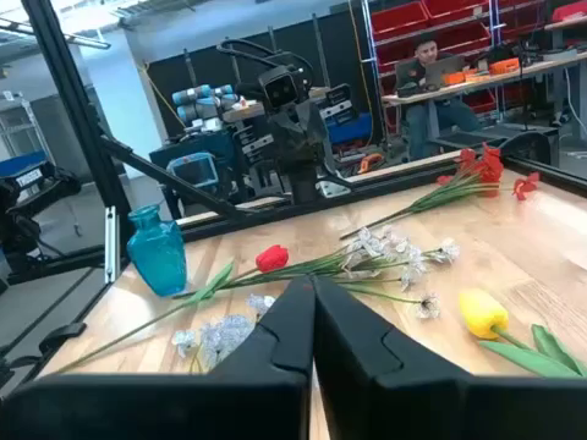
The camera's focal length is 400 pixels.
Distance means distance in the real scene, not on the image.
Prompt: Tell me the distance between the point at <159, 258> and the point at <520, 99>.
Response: 4.62 m

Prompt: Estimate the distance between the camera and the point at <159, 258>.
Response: 0.54 m

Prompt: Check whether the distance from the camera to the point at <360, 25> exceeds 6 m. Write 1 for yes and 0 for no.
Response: 0

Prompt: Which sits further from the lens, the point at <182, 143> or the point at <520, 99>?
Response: The point at <520, 99>

